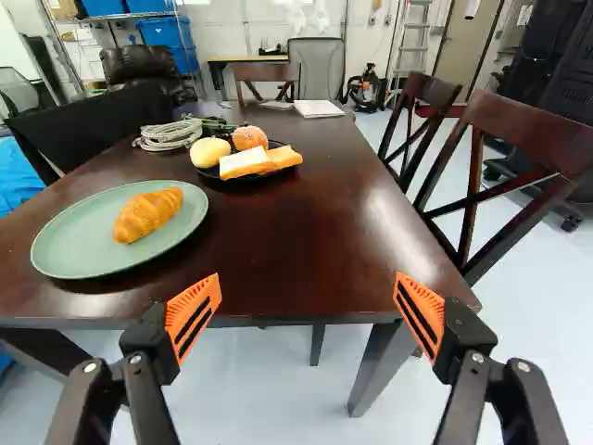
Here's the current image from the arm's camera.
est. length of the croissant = 12 cm
